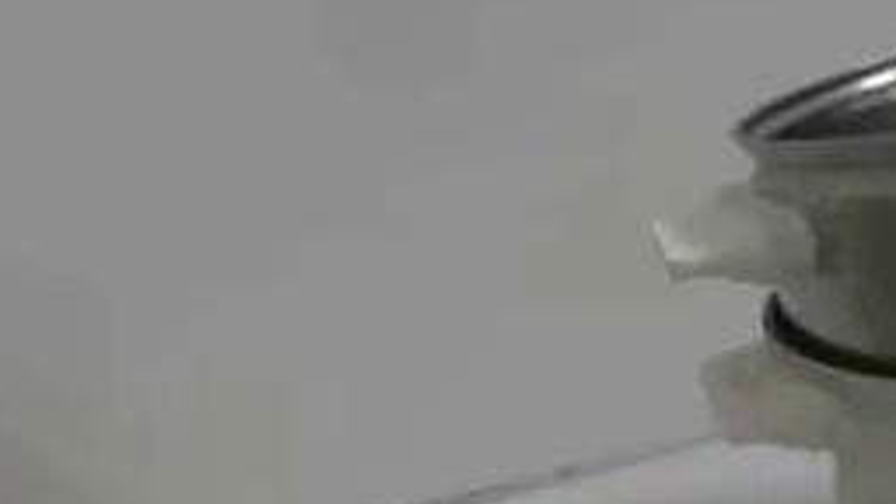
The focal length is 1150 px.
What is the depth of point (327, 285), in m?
0.72
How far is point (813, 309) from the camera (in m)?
0.38
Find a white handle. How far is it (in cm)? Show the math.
Location: (740, 239)
Edges: (656, 236), (810, 236)
Size in the image = 810 - 656 = 154 px
Actual size: about 5.0 cm
Distance from the camera = focal length * actual size / size in the image = 1150 * 5.0 / 154 = 37.3 cm
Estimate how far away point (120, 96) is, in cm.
70.5
